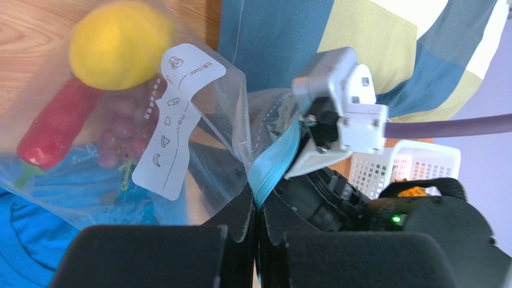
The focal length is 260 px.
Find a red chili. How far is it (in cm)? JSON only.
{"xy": [45, 144], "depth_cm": 23.2}
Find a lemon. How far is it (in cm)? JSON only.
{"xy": [121, 37], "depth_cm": 23.1}
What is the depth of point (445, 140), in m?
0.761
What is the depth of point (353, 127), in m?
0.130
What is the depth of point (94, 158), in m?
0.255
